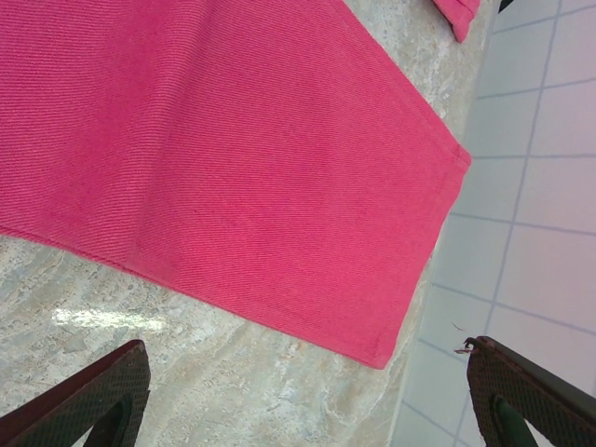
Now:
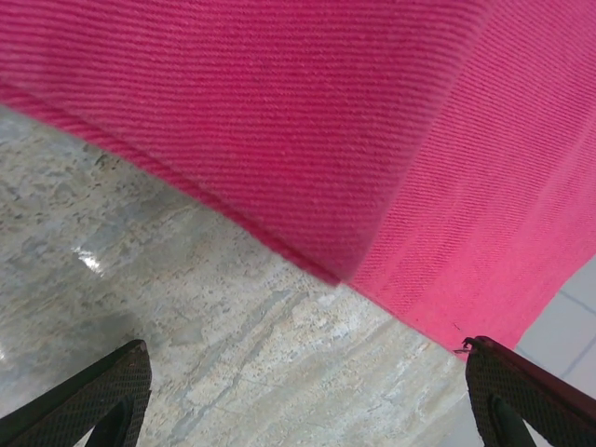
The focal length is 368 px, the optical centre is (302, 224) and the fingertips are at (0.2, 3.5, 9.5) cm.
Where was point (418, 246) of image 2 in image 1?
[232, 261]
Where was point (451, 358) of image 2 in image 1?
[335, 356]
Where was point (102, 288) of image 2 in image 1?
[11, 317]
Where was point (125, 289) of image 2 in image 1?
[25, 316]
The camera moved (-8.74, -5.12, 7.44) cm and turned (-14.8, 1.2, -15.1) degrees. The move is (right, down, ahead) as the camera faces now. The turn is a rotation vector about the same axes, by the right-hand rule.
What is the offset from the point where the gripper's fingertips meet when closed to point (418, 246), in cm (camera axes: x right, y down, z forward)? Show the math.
In image 1: (232, 261)
Lens distortion: small
Corrected for the turn = (232, 261) rotated by (14.8, -1.2, 15.1) degrees = (228, 145)
Parallax in x = 228 - 418 = -190 px
Pixels from centre = 228 - 302 = -74 px
Depth = (focal length × move right - pixels from centre × move ahead) / parallax = (368 × (-8.74) - (-74) × 7.44) / (-190) = (-3216.32 - (-550.56)) / (-190) = -2665.76 / (-190) = 14.0 cm
Right of the camera = (x - centre x) × depth / focal length = (418 - 302) × 14.0 / 368 = 4.4 cm
Down from the camera = (y - centre y) × depth / focal length = (246 - 224) × 14.0 / 368 = 0.8 cm
From the fingertips = (right, down, depth) - fingertips = (4.4, 0.8, 14.0) - (0.2, 3.5, 9.5) = (4.2, -2.7, 4.5) cm
Between the fingers? no
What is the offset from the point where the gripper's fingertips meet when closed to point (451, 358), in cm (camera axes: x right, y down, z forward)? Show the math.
In image 1: (335, 356)
Lens distortion: small
Corrected for the turn = (335, 356) rotated by (14.8, -1.2, 15.1) degrees = (304, 259)
Parallax in x = 304 - 451 = -147 px
Pixels from centre = 304 - 302 = 2 px
Depth = (focal length × move right - pixels from centre × move ahead) / parallax = (368 × (-8.74) - 2 × 7.44) / (-147) = (-3216.32 - 14.88) / (-147) = -3231.2 / (-147) = 22.0 cm
Right of the camera = (x - centre x) × depth / focal length = (451 - 302) × 22.0 / 368 = 8.9 cm
Down from the camera = (y - centre y) × depth / focal length = (358 - 224) × 22.0 / 368 = 8.0 cm
From the fingertips = (right, down, depth) - fingertips = (8.9, 8.0, 22.0) - (0.2, 3.5, 9.5) = (8.7, 4.5, 12.5) cm
Between the fingers? no
